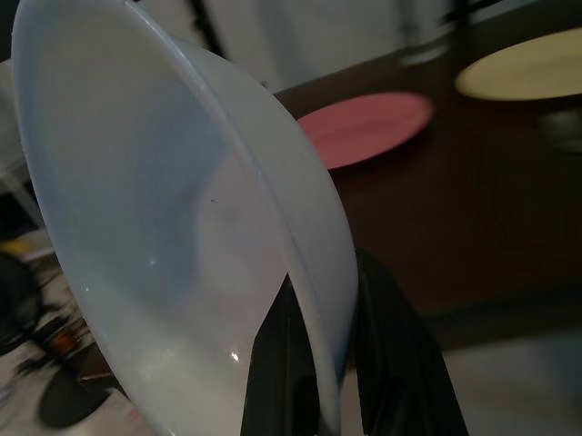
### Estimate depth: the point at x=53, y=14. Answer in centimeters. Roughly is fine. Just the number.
8

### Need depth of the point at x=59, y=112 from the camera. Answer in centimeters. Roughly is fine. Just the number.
13

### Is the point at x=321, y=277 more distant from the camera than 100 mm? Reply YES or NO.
NO

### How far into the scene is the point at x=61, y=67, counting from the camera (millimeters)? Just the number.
105

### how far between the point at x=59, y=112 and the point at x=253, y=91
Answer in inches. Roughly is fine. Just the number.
4

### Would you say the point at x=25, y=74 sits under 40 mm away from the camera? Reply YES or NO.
NO

